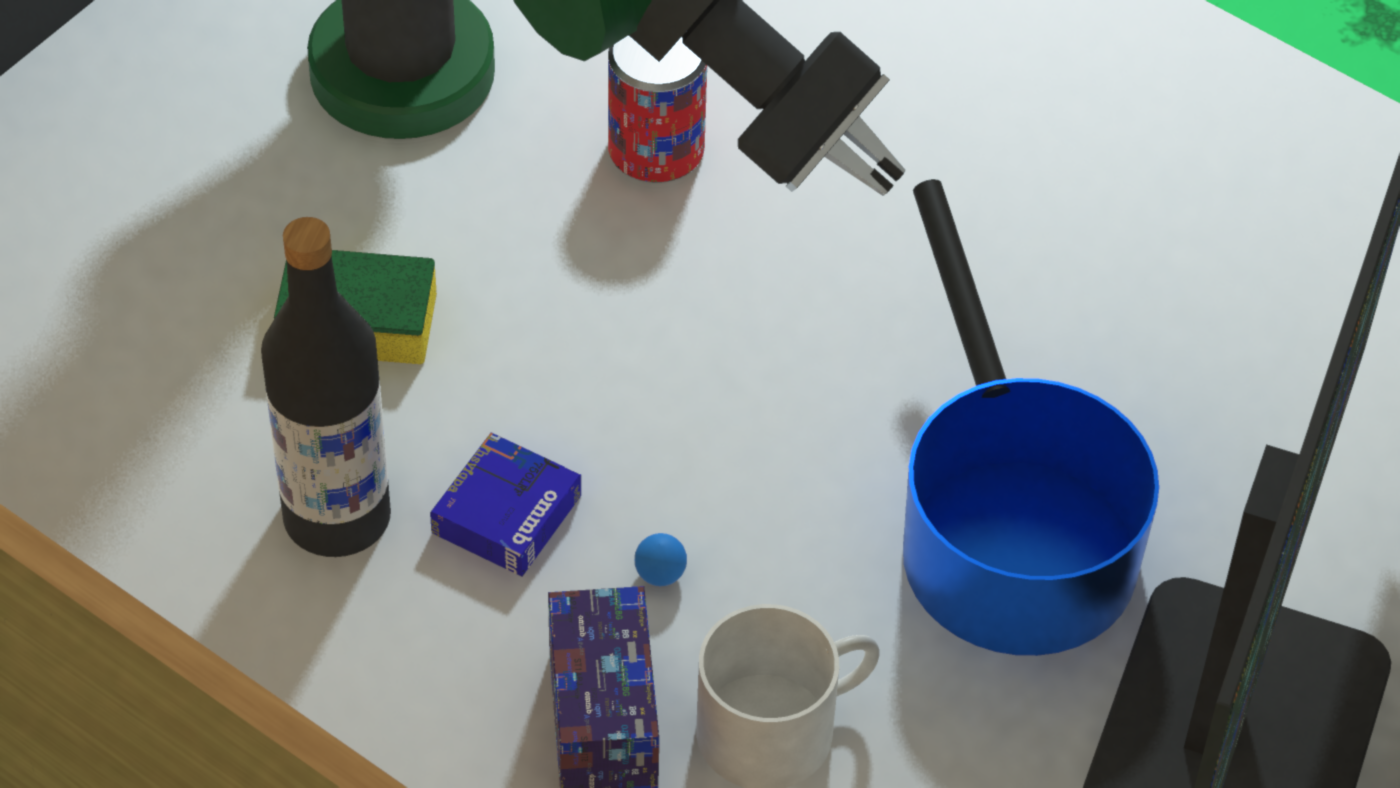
- I want to know how far the box @ (603, 689) is from the camera. [m] Round it. Just the number.
= 2.2
- Say the depth of the can @ (655, 111). [m] Round it. Just the number.
= 2.5
- Tell me how far it is between the spot at pixel (1190, 6) and the box @ (603, 689). [m] Round it. Just the number.
= 0.8
